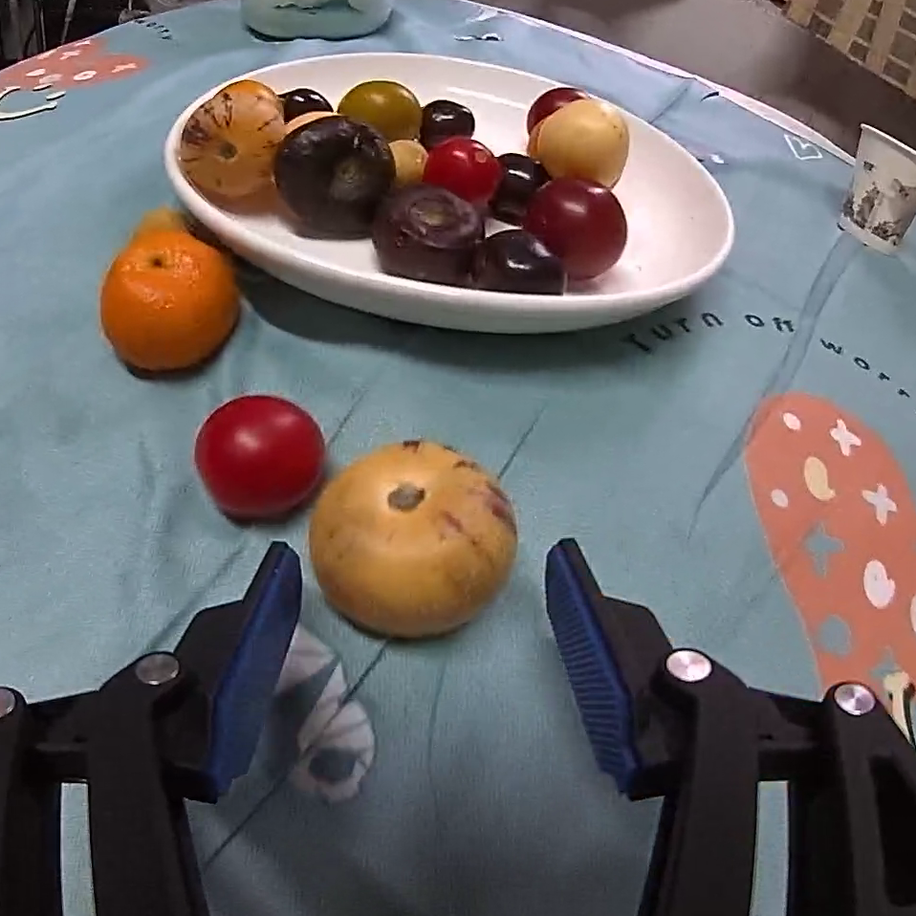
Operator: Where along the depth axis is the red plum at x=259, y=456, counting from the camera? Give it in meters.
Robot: 0.132 meters.
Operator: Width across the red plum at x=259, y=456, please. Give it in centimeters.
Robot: 3.2 centimeters.
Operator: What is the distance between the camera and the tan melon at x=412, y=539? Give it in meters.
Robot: 0.115 meters.
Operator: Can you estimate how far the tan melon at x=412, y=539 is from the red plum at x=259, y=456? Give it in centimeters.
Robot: 4.2 centimeters.
